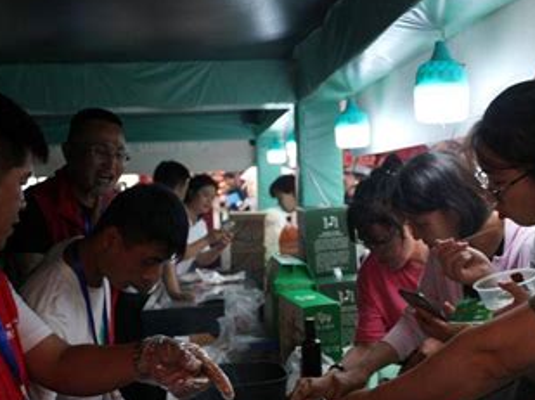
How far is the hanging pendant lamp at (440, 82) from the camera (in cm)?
253.3
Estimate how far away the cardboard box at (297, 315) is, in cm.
278.0
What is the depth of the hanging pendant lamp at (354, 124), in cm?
458.2
